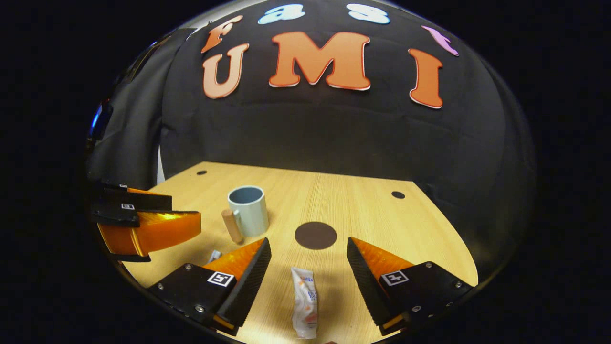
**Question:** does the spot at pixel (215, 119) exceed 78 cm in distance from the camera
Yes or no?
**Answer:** No

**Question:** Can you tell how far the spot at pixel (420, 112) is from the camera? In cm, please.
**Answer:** Looks like 38.6 cm.

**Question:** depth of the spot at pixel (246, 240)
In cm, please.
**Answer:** Looks like 28.4 cm.

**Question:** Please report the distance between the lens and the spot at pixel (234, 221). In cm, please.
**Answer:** Close to 23.4 cm.

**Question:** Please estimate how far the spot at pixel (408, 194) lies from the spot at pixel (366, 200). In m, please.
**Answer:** I'd say 0.189 m.

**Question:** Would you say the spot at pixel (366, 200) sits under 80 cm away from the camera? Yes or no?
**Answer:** Yes

